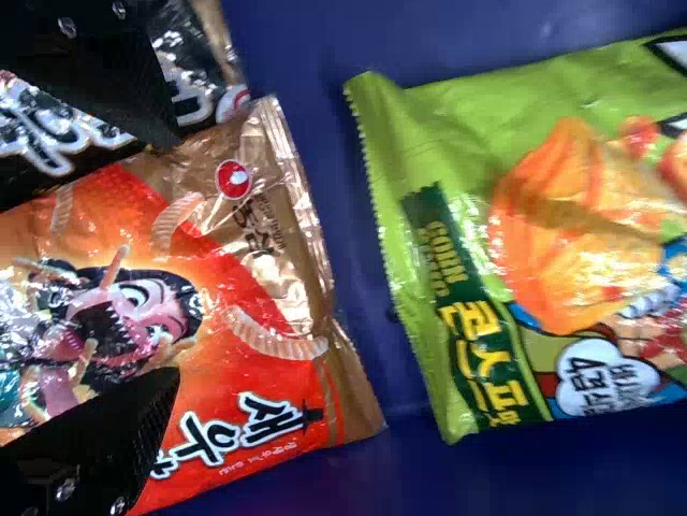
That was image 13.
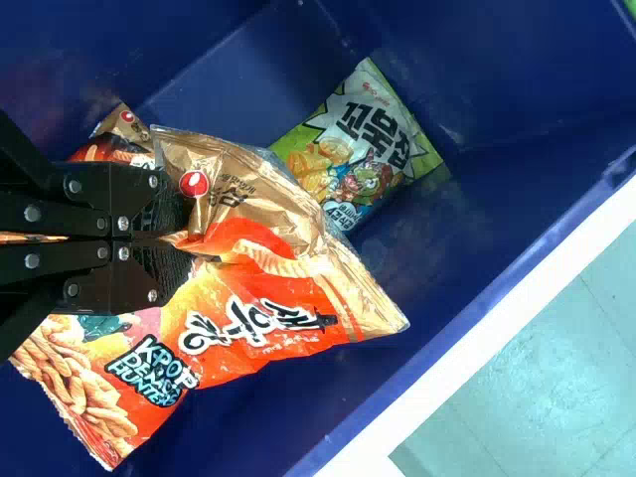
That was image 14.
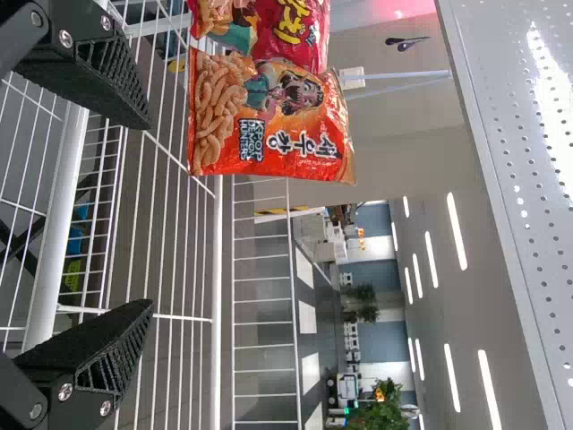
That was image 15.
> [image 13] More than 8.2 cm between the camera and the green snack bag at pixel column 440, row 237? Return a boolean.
true
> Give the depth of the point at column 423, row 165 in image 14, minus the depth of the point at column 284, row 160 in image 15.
-16.7 cm
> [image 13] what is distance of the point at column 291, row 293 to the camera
roughly 17.3 cm
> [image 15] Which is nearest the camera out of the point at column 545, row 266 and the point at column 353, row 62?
the point at column 545, row 266
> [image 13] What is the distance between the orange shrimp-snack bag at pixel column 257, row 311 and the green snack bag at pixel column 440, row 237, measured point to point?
roughly 7.9 cm
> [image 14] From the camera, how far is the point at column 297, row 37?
roughly 27.7 cm
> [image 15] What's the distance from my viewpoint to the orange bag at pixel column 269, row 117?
roughly 43.9 cm
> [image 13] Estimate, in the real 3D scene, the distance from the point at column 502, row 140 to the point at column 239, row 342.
roughly 13.0 cm
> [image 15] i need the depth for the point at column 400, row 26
roughly 181.2 cm
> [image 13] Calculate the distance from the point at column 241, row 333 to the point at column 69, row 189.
roughly 8.8 cm
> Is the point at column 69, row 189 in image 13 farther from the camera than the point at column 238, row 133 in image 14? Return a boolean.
false
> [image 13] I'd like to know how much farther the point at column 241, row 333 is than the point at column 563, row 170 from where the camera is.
roughly 2.4 cm
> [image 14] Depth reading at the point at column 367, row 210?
roughly 27.2 cm
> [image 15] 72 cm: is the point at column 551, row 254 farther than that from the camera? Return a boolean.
false
